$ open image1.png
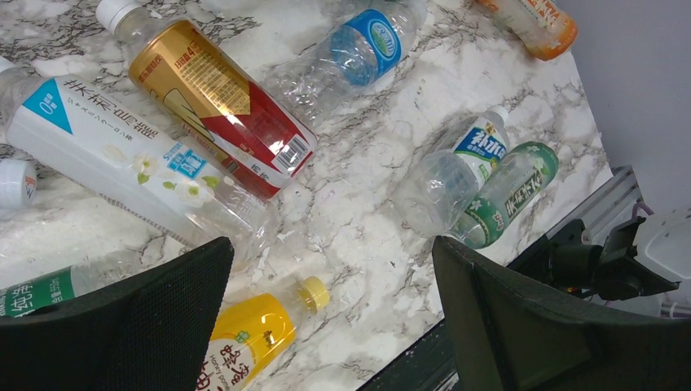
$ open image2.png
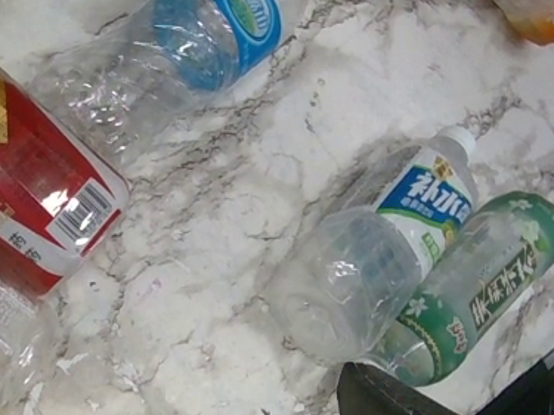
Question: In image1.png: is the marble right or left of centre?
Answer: right

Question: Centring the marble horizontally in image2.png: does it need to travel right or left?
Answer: left

